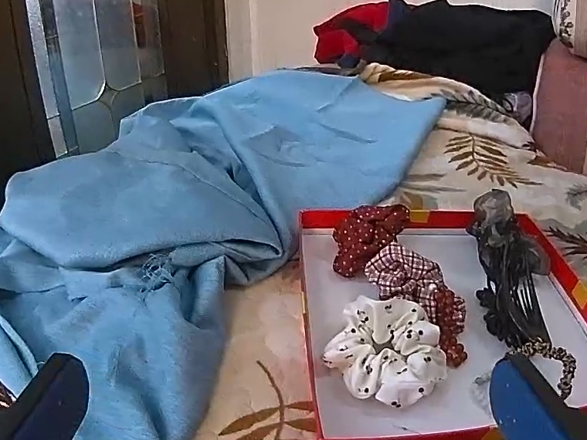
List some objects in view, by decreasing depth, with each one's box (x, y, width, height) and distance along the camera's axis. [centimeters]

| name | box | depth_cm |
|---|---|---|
| red clothing | [314, 0, 75, 64] | 104.3 |
| checkered scrunchie | [364, 242, 103, 125] | 38.3 |
| dark beaded bracelet | [514, 340, 62, 61] | 32.0 |
| white scrunchie | [323, 296, 124, 112] | 31.6 |

